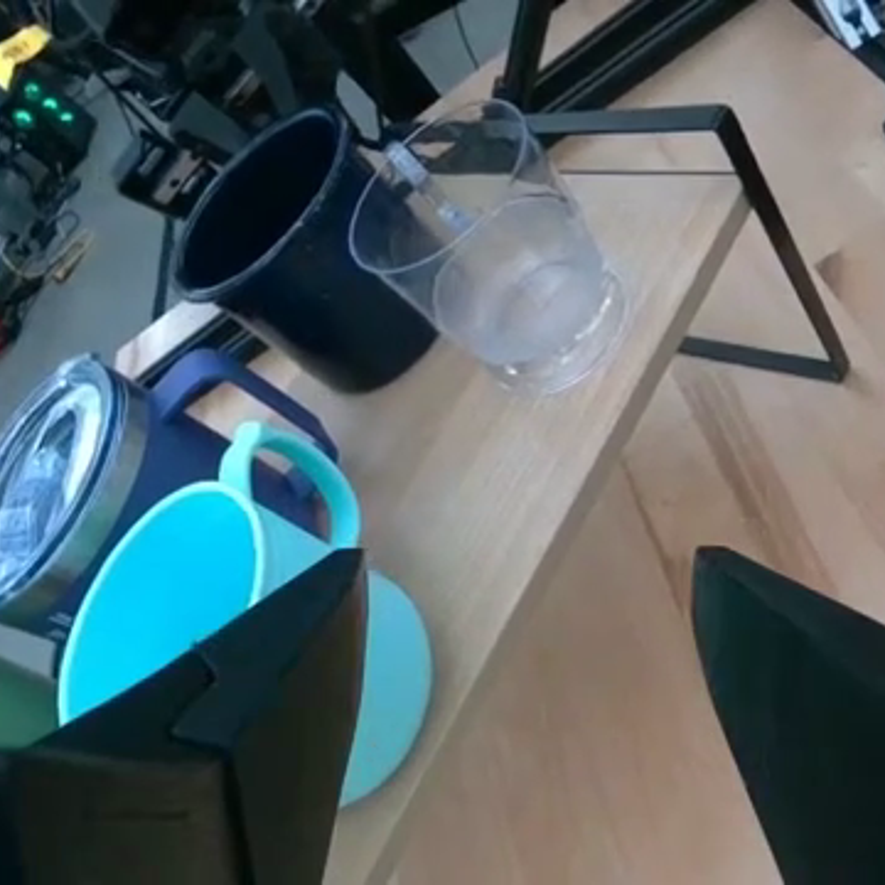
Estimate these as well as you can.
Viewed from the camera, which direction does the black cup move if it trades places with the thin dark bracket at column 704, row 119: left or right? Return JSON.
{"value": "right"}

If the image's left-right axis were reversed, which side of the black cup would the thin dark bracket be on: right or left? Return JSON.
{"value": "left"}

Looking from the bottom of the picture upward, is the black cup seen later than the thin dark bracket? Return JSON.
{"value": "no"}

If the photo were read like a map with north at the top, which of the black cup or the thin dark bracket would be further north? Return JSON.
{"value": "the thin dark bracket"}

